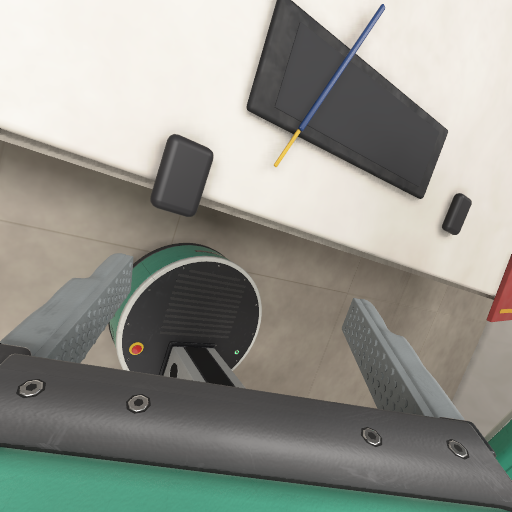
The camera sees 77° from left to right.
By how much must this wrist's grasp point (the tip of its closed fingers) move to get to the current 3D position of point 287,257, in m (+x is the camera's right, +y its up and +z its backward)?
(0.174, 0.012, -1.538)

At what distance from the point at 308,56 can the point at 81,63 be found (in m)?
0.368

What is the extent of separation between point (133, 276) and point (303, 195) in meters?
0.750

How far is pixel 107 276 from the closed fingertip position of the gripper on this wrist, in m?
0.064

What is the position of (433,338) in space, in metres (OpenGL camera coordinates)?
(1.566, -0.728, -2.830)

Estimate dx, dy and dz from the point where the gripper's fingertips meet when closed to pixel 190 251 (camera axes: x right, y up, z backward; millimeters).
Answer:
(-240, 36, -1042)

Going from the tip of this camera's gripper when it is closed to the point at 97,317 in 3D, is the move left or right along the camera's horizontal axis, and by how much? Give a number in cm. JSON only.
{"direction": "left", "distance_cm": 5.3}

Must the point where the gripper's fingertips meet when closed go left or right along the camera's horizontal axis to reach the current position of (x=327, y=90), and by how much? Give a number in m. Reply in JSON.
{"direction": "right", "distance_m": 0.140}

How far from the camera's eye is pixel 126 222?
1235 millimetres

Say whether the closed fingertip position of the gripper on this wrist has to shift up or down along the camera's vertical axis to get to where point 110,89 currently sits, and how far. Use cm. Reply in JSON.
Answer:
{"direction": "up", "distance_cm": 25.3}

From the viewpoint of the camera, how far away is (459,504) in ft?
0.202

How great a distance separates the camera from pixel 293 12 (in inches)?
21.07

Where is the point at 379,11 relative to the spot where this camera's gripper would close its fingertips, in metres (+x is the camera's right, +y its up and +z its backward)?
(0.241, 0.485, -0.447)

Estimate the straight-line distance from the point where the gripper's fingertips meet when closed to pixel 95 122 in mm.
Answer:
417

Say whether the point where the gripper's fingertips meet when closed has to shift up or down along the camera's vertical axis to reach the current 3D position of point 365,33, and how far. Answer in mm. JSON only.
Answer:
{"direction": "up", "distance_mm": 441}

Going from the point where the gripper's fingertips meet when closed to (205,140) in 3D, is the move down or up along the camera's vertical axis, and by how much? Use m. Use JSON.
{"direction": "up", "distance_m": 0.213}

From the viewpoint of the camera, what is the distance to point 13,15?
37.9 cm

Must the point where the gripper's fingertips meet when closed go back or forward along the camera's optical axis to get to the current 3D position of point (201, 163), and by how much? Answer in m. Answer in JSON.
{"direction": "forward", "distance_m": 0.351}

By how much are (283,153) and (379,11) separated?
0.332m

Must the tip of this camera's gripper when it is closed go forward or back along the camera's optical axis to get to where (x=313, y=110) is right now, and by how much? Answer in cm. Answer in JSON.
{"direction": "forward", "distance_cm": 43.3}
